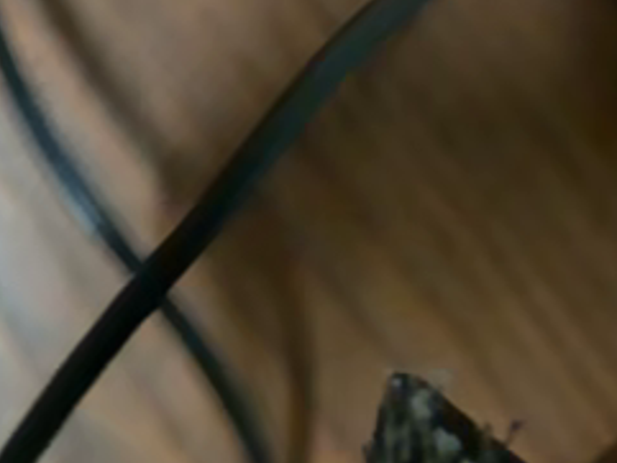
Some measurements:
Input: Depth of pixel (11, 34) from the viewer?
Output: 13.5 cm.
Input: Length of the straight line joining pixel (11, 34) and pixel (464, 75)?
Output: 8.0 cm.
Input: how about pixel (464, 75), is it farther than 28 cm from the camera
Output: No.
Input: What's the depth to pixel (275, 415)?
Output: 16.0 cm.
Input: Pixel (231, 75) — depth?
Output: 14.5 cm.
Input: What's the camera depth reading for pixel (446, 269)?
Output: 16.1 cm.
Input: What's the camera's distance to pixel (364, 259)?
Output: 15.7 cm.
Input: If I'm looking through this camera, how far away is pixel (497, 226)?
Output: 16.1 cm.
